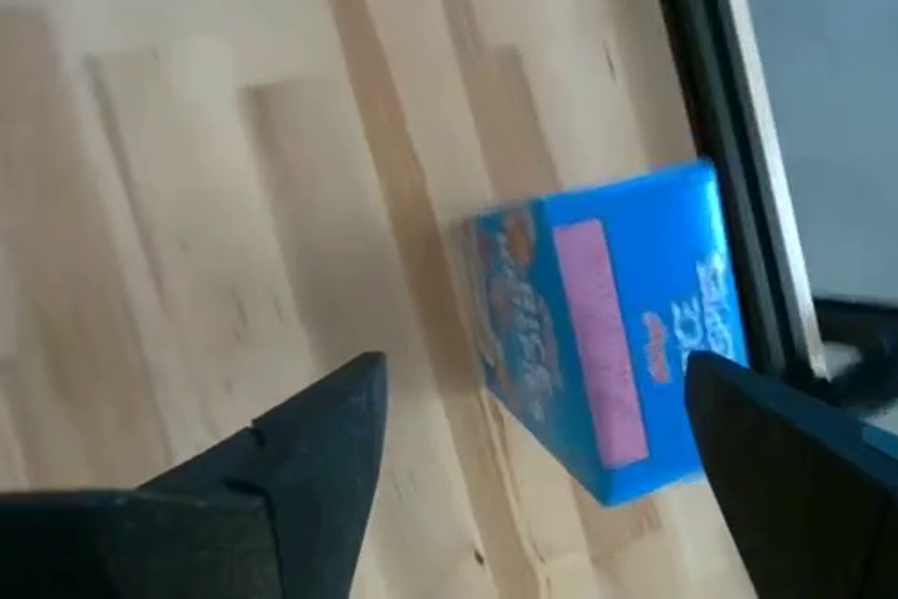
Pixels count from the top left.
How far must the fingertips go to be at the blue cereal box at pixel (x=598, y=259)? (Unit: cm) 3.1
